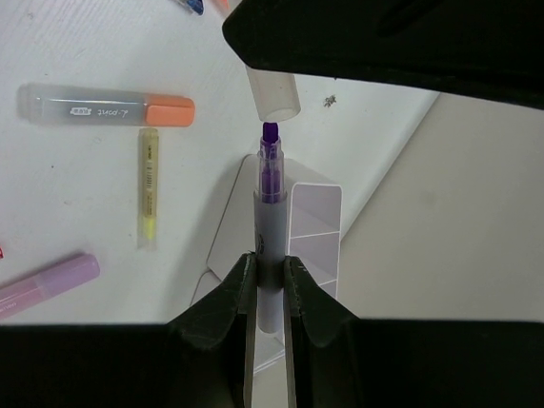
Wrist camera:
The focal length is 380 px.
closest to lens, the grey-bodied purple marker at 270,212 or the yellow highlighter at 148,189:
the grey-bodied purple marker
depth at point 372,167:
608 millimetres
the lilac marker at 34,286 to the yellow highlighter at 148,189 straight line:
112 millimetres
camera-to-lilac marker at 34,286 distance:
278 millimetres
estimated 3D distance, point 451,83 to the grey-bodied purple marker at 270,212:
64 millimetres
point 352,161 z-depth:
554 millimetres
